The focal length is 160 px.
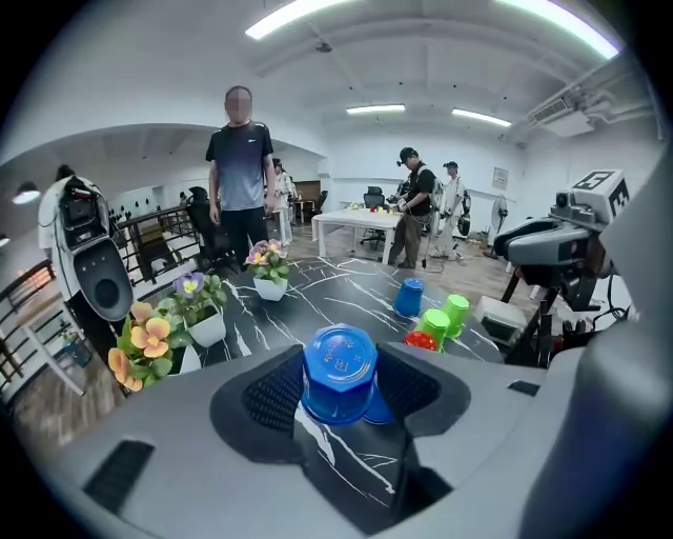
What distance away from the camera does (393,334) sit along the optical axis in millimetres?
313

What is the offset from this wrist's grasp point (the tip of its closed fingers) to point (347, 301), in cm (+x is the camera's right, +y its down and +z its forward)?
(1.7, 3.5, 30.1)

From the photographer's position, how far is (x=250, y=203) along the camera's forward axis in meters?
1.043

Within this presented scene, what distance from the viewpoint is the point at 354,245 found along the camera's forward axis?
2.924m

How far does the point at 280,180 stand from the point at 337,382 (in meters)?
3.093

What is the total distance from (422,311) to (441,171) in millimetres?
4643

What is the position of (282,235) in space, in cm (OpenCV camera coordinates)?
(-105.3, -62.4, 288.8)

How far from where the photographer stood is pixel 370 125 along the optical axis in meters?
3.486

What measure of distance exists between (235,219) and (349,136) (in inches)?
179.06

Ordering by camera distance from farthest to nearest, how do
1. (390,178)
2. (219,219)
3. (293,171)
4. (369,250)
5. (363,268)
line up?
(293,171)
(390,178)
(369,250)
(219,219)
(363,268)

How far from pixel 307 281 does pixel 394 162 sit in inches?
181.18

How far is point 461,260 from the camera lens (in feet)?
8.452

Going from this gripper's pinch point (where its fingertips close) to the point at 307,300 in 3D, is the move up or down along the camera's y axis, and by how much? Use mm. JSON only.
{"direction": "down", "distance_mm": 32}

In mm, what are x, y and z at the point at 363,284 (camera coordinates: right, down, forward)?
(79, 52, 488)

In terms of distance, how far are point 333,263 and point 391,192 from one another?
4260 mm

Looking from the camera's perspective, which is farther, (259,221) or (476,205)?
(476,205)

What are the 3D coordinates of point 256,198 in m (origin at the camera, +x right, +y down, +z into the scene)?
(-0.610, -0.520, 1.054)

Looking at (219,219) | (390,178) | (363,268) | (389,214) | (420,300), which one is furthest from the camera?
(390,178)

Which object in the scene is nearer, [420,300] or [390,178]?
[420,300]

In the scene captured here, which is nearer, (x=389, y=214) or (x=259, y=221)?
(x=259, y=221)

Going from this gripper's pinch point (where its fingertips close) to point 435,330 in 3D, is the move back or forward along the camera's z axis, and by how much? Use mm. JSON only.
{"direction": "forward", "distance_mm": 124}

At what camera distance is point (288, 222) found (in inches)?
114.93

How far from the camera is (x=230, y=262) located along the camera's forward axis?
2.020 m

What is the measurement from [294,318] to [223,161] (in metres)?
1.213

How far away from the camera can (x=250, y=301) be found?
1.289 ft

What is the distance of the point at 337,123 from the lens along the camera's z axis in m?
3.753

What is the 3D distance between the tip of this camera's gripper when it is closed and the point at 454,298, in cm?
30.7
